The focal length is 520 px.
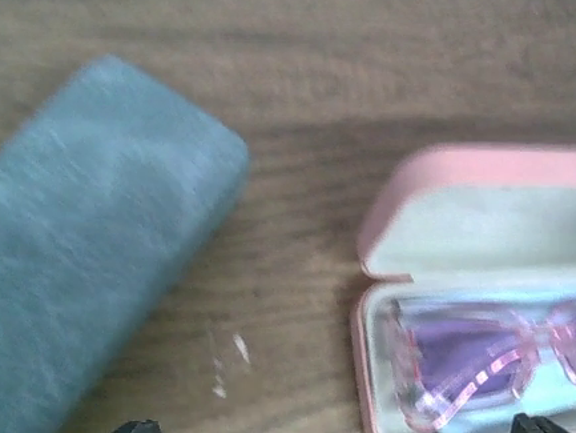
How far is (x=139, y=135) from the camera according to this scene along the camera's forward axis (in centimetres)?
18.7

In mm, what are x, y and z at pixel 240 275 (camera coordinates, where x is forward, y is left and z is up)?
(211, 19, -24)

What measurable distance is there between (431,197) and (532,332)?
10.6 cm

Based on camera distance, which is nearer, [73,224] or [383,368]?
[73,224]

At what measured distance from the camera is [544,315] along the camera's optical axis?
220 millimetres

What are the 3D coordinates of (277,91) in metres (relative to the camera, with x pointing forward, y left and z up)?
(0.244, 0.004, 0.057)

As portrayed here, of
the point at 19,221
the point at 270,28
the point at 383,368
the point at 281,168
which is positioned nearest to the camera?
the point at 19,221

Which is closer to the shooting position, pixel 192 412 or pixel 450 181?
pixel 450 181

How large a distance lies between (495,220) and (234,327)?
4.13 inches

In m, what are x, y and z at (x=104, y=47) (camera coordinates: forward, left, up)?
(0.237, 0.078, 0.072)

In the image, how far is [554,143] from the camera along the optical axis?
26.3 centimetres

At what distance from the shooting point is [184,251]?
179mm

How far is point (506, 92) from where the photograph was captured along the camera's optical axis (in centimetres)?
26.9

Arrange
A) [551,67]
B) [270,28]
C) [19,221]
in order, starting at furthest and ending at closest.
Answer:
1. [551,67]
2. [270,28]
3. [19,221]

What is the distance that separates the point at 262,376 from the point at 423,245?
79 millimetres

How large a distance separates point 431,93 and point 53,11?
0.175 metres

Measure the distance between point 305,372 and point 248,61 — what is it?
0.464 feet

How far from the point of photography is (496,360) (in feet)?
0.673

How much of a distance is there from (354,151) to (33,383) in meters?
0.156

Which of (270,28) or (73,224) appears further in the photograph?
(270,28)

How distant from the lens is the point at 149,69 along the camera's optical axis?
0.778 ft

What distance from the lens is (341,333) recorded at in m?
0.209

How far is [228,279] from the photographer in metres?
0.209
